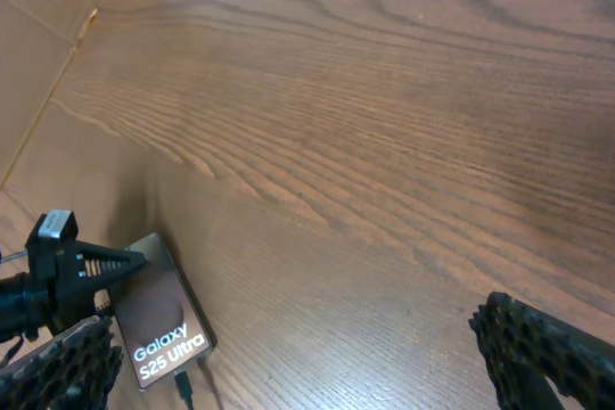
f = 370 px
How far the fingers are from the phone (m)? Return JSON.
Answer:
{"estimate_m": 0.325}
